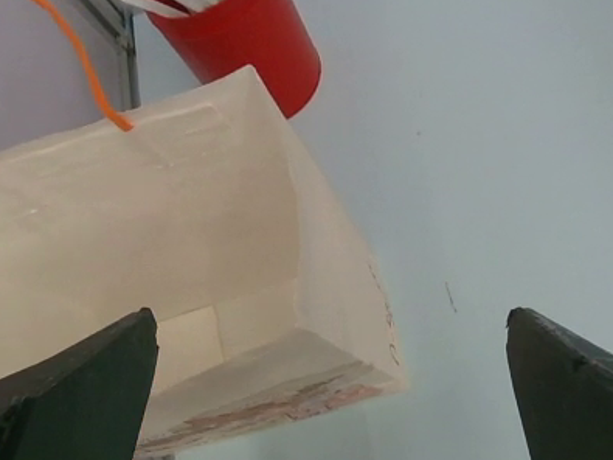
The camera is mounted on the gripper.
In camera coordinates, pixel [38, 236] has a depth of 34 cm.
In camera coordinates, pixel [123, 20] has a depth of 69 cm.
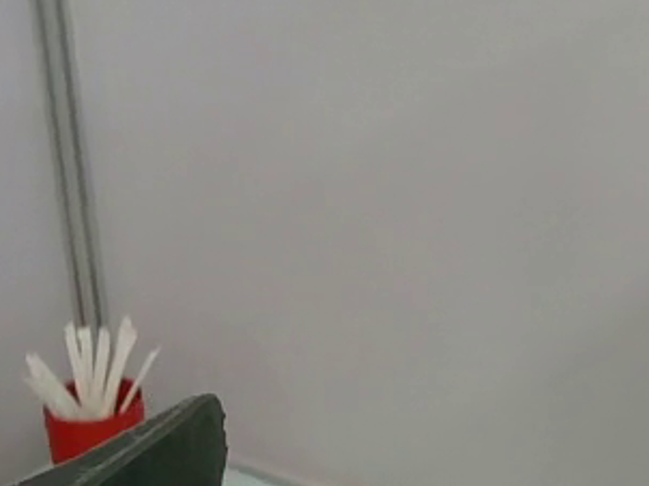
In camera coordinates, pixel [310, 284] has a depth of 99 cm.
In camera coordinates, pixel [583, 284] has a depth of 80 cm.
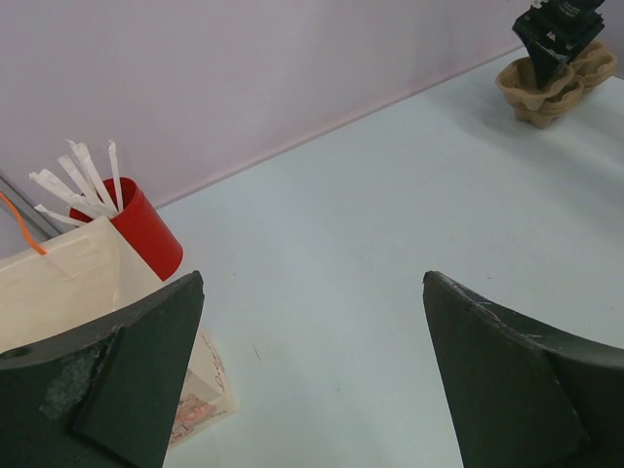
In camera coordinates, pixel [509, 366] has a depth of 8 cm.
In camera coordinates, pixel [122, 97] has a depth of 62 cm.
